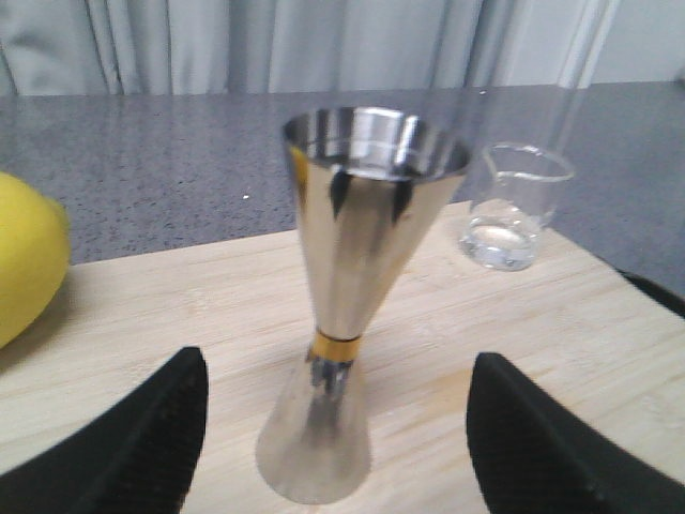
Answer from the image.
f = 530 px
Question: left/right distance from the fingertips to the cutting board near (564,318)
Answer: The left-right offset of the cutting board near (564,318) with respect to the end effector is 117mm right.

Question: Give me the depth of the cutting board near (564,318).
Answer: The distance from the camera to the cutting board near (564,318) is 274mm.

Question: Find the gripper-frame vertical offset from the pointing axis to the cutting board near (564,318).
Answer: For the arm to point straight at the cutting board near (564,318), its up/down shift in the gripper frame is 65mm down.

